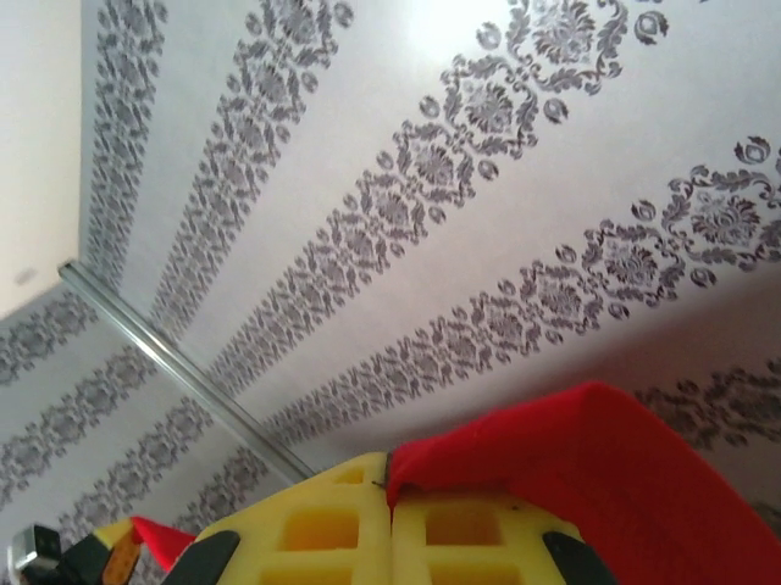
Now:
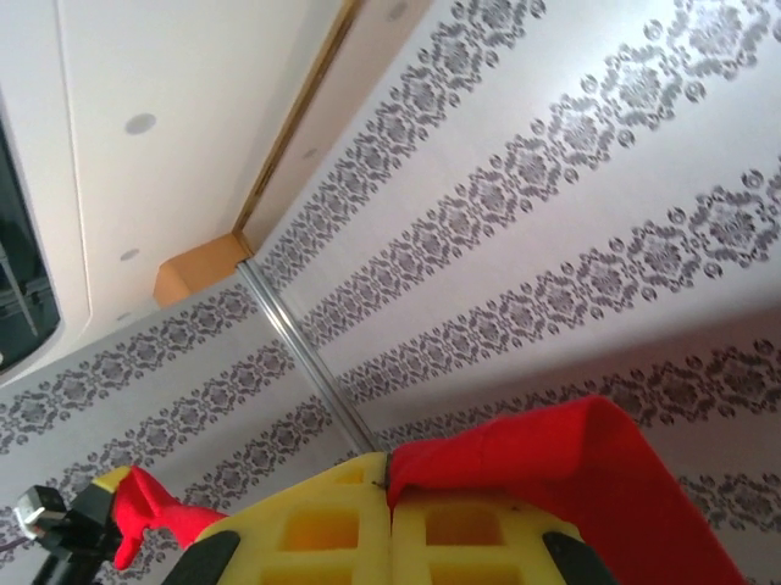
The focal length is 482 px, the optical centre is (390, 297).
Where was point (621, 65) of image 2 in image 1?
out of view
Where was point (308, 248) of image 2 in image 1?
[118, 236]
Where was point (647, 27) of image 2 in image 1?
out of view
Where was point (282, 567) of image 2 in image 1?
on the gripper
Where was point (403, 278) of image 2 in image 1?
[212, 251]
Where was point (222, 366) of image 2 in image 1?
[63, 390]
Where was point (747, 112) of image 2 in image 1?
out of view
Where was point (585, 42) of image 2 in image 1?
out of view
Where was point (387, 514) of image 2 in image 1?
on the gripper
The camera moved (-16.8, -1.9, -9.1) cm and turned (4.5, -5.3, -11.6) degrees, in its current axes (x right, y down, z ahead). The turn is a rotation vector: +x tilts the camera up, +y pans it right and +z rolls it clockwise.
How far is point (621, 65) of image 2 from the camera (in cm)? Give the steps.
Match in image 1: out of view, so can't triangulate
Depth ~ 38.2 cm
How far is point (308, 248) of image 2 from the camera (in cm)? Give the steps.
Match in image 1: (118, 236)
Lens distortion: small
With the camera's turn undone = (118, 236) rotated by (-4.5, 5.3, 11.6) degrees = (189, 230)
Disparity in x = 189 - 308 = -119 px
Pixels from centre = 189 - 390 = -201 px
Depth = (focal length * move right - pixels from centre * move ahead) / disparity = (482 * (-16.8) - (-201) * (-9.1)) / (-119) = (-8097.6 - 1829.1) / (-119) = -9926.7 / (-119) = 83.4 cm
